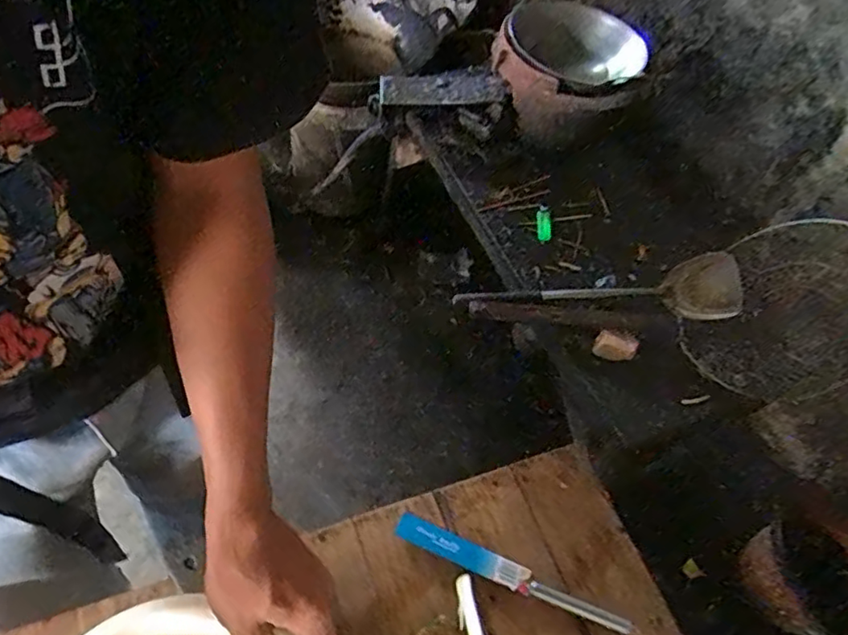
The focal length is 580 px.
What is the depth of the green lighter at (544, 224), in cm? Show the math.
Edges: (543, 205), (544, 243)
True span ≈ 7.2 cm
Span in the image = √((544 − 543)² + (243 − 205)²) = 38 px
Distance from the camera = focal length × true span ÷ span in the image = 580 × 7.2 ÷ 38 = 109.9 cm
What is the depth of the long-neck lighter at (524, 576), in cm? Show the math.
Edges: (397, 521), (631, 633)
True span ≈ 24.0 cm
Span in the image = √((631 − 397)² + (633 − 521)²) = 259 px
Distance from the camera = focal length × true span ÷ span in the image = 580 × 24.0 ÷ 259 = 53.7 cm
